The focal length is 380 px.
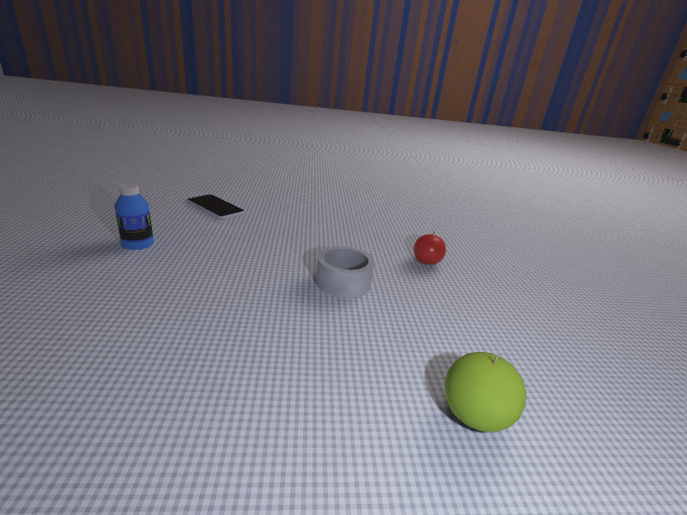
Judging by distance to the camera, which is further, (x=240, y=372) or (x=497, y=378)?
(x=240, y=372)

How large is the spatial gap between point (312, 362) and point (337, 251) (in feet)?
0.79

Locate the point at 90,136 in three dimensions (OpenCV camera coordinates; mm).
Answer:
(-952, -457, 1420)

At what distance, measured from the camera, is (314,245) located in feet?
2.56

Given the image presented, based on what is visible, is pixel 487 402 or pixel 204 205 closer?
pixel 487 402

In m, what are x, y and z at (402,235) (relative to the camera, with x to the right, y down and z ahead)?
(0.137, -0.051, 0.876)

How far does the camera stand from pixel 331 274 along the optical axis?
1.982ft

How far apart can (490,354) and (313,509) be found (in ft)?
0.77

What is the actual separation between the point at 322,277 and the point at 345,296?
49 millimetres

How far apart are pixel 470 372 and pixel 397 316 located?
0.20 m

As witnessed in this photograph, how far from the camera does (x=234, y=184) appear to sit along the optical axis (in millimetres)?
1080

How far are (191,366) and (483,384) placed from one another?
0.33 meters

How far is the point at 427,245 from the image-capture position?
2.374 ft

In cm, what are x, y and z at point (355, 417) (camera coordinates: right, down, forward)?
(1.4, 17.5, 41.2)

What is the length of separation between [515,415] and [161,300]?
0.49 m

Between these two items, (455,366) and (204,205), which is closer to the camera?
(455,366)

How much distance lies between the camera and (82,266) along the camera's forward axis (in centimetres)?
62.2

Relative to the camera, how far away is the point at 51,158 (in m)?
1.12

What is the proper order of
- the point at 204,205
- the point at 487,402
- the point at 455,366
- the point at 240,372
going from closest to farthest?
1. the point at 487,402
2. the point at 455,366
3. the point at 240,372
4. the point at 204,205

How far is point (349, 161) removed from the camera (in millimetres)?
1478

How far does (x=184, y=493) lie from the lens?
0.32 meters

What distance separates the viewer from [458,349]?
53.2cm

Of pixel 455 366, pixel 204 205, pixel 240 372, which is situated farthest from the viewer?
pixel 204 205
